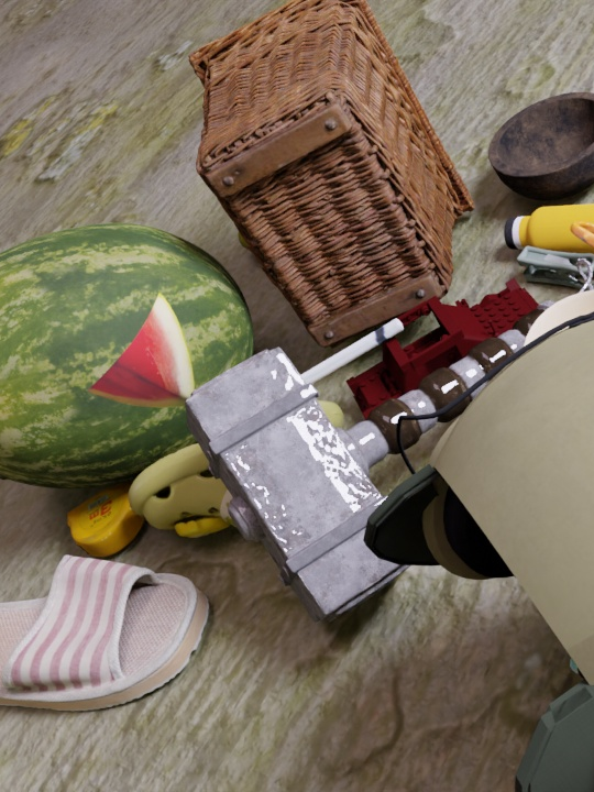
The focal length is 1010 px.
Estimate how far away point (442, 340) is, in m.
0.780
